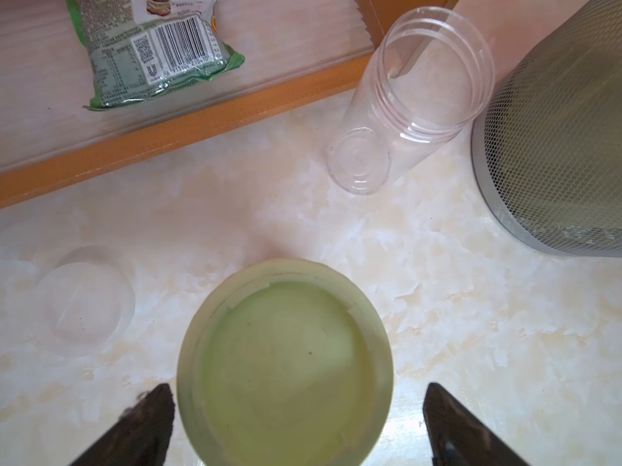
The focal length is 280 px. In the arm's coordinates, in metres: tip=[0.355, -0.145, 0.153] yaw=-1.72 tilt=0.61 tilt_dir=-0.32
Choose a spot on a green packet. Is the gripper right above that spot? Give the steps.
Green packet: pixel (154, 52)
Going straight down, the gripper lands at: (281, 328)
Error right in the image ~ -0.095 m
Error up in the image ~ 0.194 m
Image right, in the arm's axes = (cos(yaw), sin(yaw)) = (cos(-1.72), sin(-1.72)) = (-0.149, -0.989)
Image up, in the arm's axes = (-sin(yaw), cos(yaw)) = (0.989, -0.149)
Move = error right * image right + error up * image up = -0.095 * (-0.149, -0.989) + 0.194 * (0.989, -0.149) = (0.206, 0.065) m
New position = tip + move = (0.355, -0.145) + (0.206, 0.065) = (0.561, -0.080) m
Length of the move = sqrt(0.206**2 + 0.065**2) = 0.216 m
Lined up (within 0.02 m)? 0.216 >= 0.02, so no
